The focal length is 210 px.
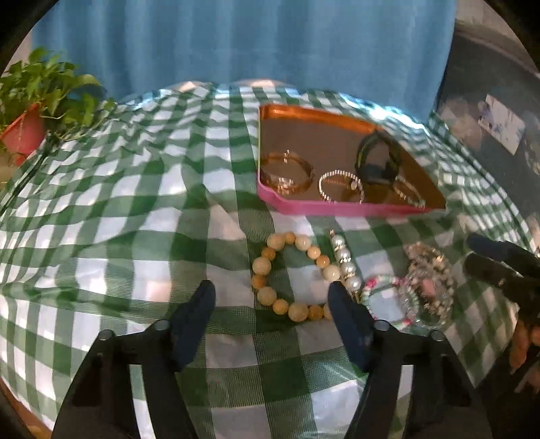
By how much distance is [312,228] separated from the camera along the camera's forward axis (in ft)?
0.567

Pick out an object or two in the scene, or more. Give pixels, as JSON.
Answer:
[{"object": "beaded bracelet", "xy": [293, 275]}]

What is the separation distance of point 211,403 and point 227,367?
0.089 feet

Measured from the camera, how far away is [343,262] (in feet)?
0.492

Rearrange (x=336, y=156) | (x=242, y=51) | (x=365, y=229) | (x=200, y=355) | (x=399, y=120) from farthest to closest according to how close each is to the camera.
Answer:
(x=399, y=120)
(x=242, y=51)
(x=336, y=156)
(x=365, y=229)
(x=200, y=355)

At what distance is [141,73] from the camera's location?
31.7 centimetres

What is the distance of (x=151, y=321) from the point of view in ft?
0.364

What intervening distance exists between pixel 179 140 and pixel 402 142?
41.2 centimetres

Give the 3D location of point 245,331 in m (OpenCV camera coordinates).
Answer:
(-0.016, 0.063, 0.117)

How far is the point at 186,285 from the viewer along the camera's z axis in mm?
129

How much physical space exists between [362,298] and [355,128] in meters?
0.337

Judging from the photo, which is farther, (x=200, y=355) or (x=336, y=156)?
(x=336, y=156)

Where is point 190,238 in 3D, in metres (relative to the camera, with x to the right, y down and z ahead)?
(-0.061, 0.008, 0.150)

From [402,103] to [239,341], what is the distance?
68.7 centimetres

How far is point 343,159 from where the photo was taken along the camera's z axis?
0.258m

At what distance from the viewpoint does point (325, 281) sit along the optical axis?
0.143 metres

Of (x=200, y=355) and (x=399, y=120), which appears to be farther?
(x=399, y=120)

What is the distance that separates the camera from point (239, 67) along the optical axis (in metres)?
0.391
